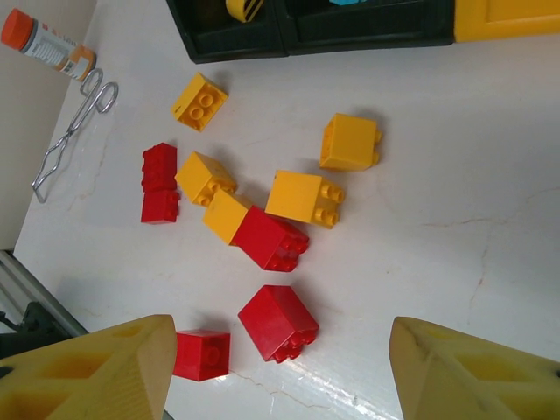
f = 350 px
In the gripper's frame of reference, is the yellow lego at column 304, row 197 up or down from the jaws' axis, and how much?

down 0.023 m

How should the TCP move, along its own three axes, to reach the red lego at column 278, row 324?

left 0.002 m, down 0.091 m, forward 0.094 m

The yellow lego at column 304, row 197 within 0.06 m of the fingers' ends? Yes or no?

no

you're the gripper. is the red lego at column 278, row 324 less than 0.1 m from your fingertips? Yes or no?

no

